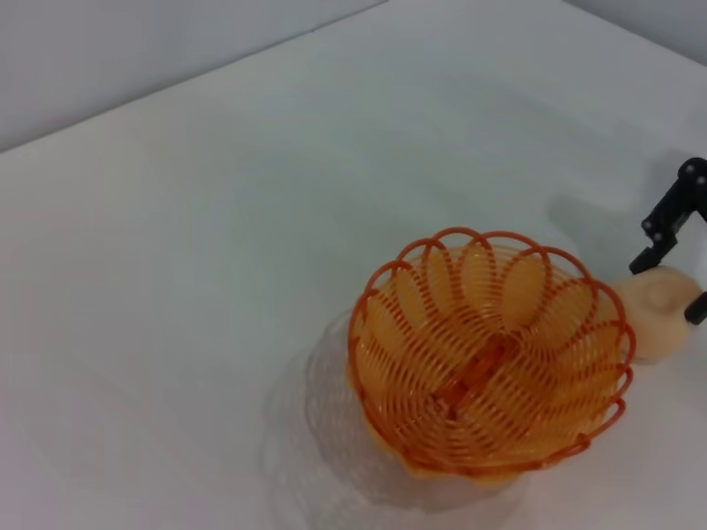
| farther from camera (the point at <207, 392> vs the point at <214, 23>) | The point at <214, 23>. |
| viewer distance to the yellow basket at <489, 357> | 40 centimetres. |
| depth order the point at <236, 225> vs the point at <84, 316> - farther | The point at <236, 225>. |
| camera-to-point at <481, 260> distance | 43 centimetres. |
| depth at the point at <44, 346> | 39 centimetres. |
